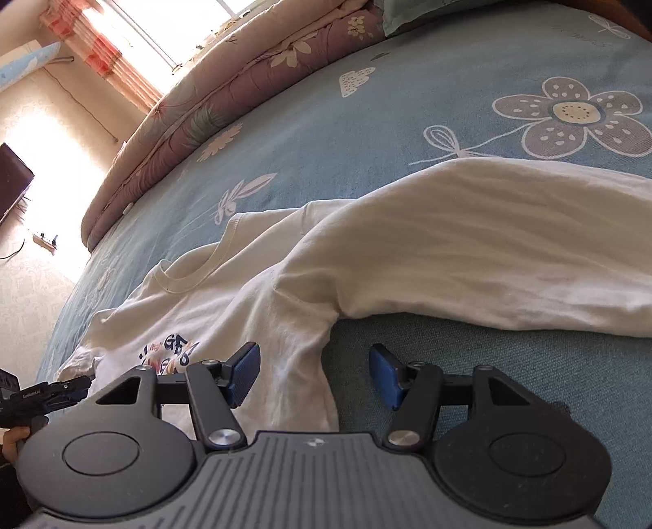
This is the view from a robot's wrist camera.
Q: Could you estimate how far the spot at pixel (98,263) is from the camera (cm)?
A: Estimated at 84.8cm.
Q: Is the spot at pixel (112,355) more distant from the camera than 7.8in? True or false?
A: True
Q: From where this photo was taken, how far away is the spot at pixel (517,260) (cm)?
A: Looks like 12.9cm.
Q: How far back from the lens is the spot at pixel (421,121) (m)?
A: 0.260m, roughly.
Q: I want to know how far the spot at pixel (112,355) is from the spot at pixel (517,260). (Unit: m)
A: ~0.468m
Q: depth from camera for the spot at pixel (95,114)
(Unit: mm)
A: It's 1837mm away.
